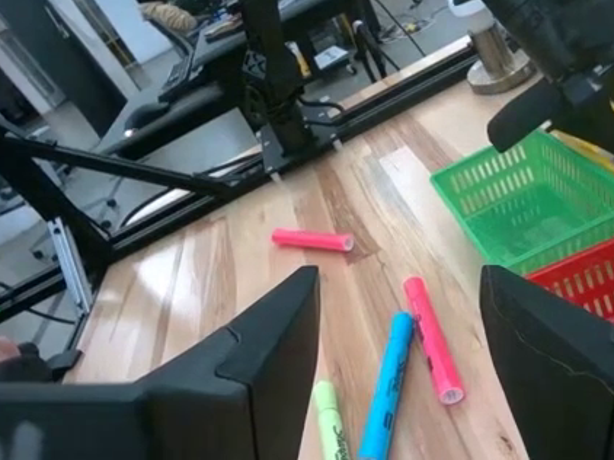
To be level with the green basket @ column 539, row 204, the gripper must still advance 31.6 cm.
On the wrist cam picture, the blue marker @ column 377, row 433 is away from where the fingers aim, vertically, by 19.8 cm down.
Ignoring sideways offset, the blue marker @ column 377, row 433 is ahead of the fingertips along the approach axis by 14.1 cm.
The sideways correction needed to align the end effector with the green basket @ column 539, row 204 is 16.1 cm right.
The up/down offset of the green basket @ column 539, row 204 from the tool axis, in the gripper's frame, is 10.3 cm down.
